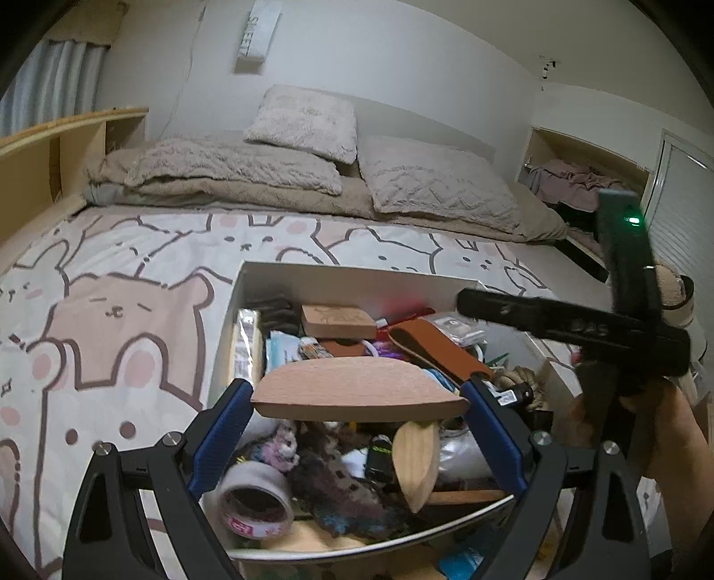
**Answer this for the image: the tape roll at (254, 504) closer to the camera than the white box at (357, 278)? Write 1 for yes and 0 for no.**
1

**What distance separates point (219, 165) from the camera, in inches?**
I'd say 24.7 in.

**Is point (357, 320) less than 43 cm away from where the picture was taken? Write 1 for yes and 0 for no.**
1

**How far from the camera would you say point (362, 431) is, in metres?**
Somewhere near 0.189 m.

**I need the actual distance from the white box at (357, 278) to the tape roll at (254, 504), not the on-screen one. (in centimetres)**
Roughly 24.7 cm in a straight line.

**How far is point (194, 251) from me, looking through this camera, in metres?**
That's 0.466 m.

